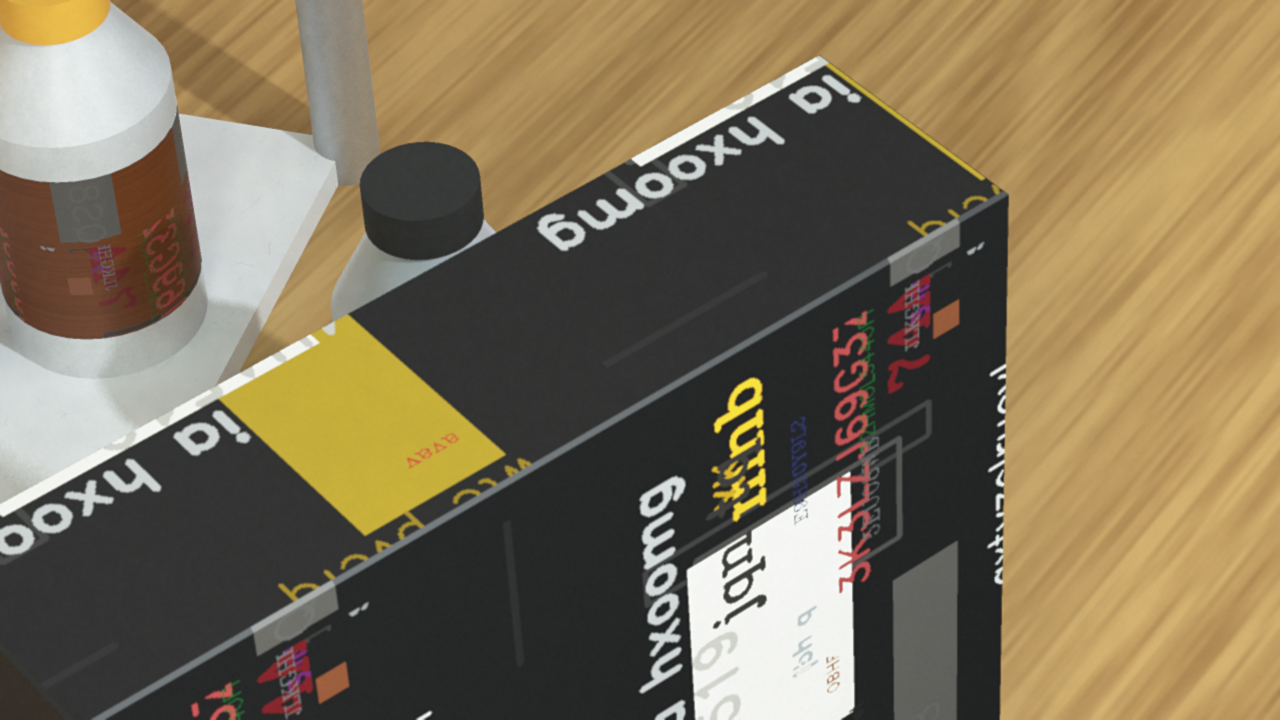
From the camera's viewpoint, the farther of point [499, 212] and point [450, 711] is point [499, 212].
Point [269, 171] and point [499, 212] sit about 6.9 centimeters from each other.
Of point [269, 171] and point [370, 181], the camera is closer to point [370, 181].
